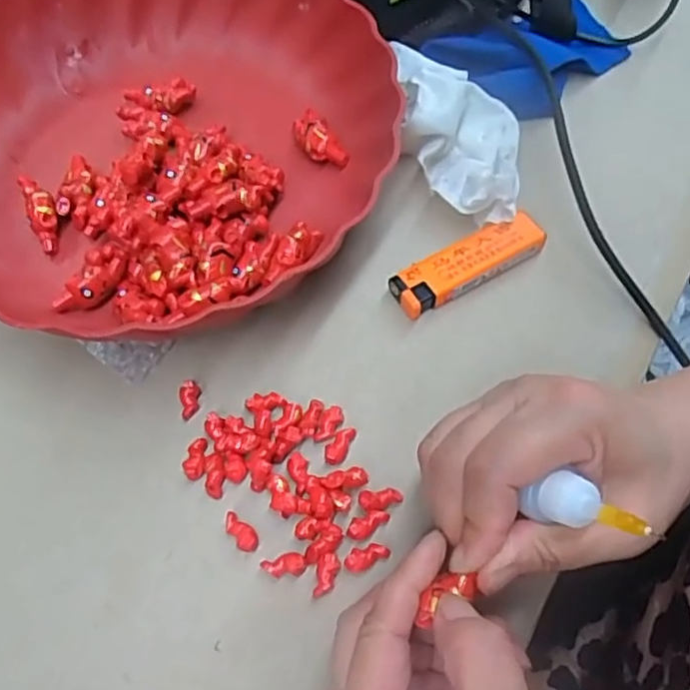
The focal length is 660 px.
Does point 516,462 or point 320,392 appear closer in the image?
point 516,462

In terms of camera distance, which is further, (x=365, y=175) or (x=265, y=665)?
(x=365, y=175)

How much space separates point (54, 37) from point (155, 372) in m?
0.227

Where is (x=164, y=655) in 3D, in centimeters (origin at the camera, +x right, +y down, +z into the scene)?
(-7.1, 12.3, 25.2)

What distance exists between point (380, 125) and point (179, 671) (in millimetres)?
267

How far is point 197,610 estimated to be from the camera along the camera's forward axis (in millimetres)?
260

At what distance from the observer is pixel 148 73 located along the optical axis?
0.402m

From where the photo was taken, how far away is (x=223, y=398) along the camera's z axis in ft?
1.000

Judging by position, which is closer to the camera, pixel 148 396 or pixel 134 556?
pixel 134 556

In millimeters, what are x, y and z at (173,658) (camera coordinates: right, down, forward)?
(-68, 123, 252)

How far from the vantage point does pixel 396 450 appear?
29.1cm

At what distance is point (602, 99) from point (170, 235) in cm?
26.7

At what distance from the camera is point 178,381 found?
0.309m

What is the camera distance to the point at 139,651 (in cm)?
25.4

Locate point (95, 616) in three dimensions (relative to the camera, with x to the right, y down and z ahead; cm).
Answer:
(-10.2, 11.1, 26.2)

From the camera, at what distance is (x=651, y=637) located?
0.759ft

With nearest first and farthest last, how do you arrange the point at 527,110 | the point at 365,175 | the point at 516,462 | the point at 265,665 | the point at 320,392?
the point at 516,462 < the point at 265,665 < the point at 320,392 < the point at 365,175 < the point at 527,110

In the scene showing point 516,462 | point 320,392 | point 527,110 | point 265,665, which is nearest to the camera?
point 516,462

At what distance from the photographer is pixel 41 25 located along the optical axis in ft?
1.280

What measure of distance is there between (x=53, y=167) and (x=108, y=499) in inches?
7.87

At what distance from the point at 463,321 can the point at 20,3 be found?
1.006 ft

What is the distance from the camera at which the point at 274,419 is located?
29.6cm

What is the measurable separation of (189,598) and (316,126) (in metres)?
0.245
